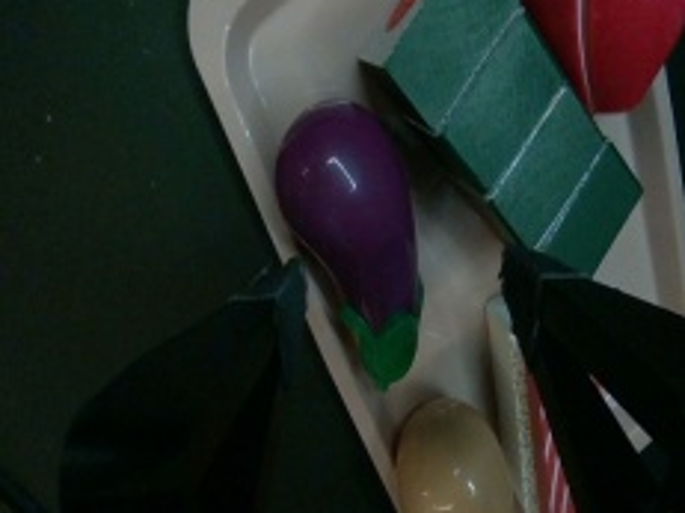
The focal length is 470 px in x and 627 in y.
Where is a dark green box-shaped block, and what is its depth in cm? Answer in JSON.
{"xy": [505, 108], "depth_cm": 14.1}
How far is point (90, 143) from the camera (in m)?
0.151
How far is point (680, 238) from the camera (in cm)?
20.3
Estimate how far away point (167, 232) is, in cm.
16.2
